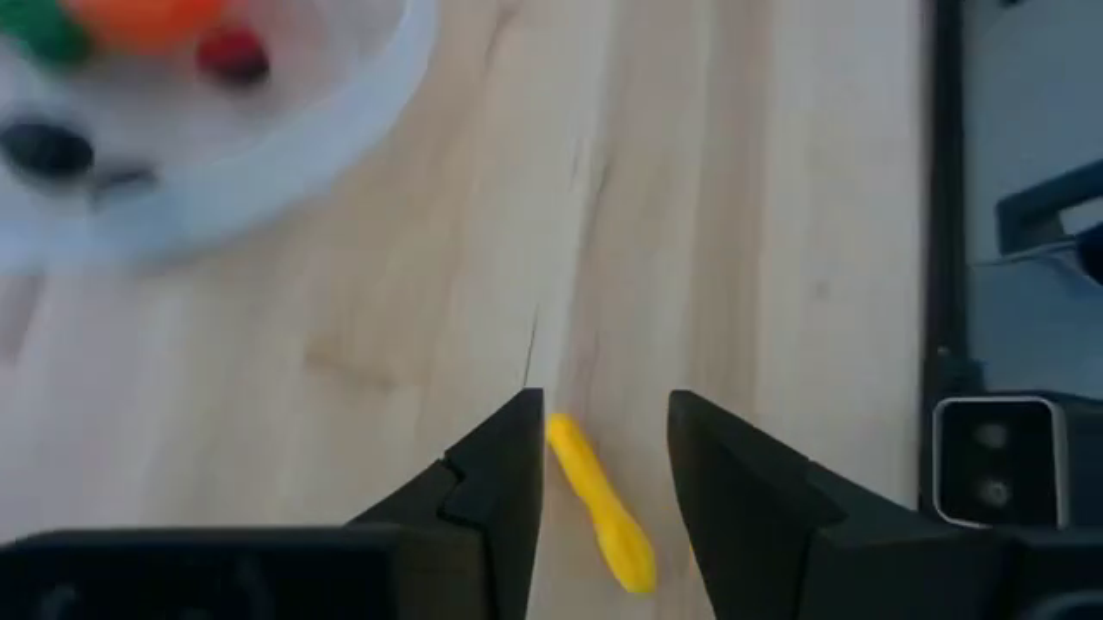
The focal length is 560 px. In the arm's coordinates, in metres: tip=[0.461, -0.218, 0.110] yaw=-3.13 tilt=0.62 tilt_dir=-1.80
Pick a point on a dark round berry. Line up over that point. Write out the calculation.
Dark round berry: at (47, 152)
Going straight down, the gripper lands at: (538, 435)
Gap right in the picture ≈ -0.174 m
Gap up in the picture ≈ 0.094 m
Picture right, in the arm's axes = (cos(yaw), sin(yaw)) = (cos(-3.13), sin(-3.13)) = (-1.000, -0.012)
Picture up, in the arm's axes = (-sin(yaw), cos(yaw)) = (0.012, -1.000)
Move = gap right × picture right + gap up × picture up = -0.174 × (-1.000, -0.012) + 0.094 × (0.012, -1.000) = (0.175, -0.092) m
Goal = tip + move = (0.461, -0.218) + (0.175, -0.092) = (0.636, -0.310) m
Length of the move = √(0.175² + (-0.092)²) = 0.198 m
Lined up to begin with (within 0.02 m)? 0.198 ≥ 0.02, so no
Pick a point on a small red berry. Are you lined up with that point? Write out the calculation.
Small red berry: at (231, 54)
Going straight down, the gripper lands at: (538, 435)
Gap right in the picture ≈ -0.120 m
Gap up in the picture ≈ 0.139 m
Picture right, in the arm's axes = (cos(yaw), sin(yaw)) = (cos(-3.13), sin(-3.13)) = (-1.000, -0.012)
Picture up, in the arm's axes = (-sin(yaw), cos(yaw)) = (0.012, -1.000)
Move = gap right × picture right + gap up × picture up = -0.120 × (-1.000, -0.012) + 0.139 × (0.012, -1.000) = (0.122, -0.138) m
Goal = tip + move = (0.461, -0.218) + (0.122, -0.138) = (0.583, -0.356) m
Length of the move = √(0.122² + (-0.138)²) = 0.184 m
Lined up (within 0.02 m)? 0.184 ≥ 0.02, so no
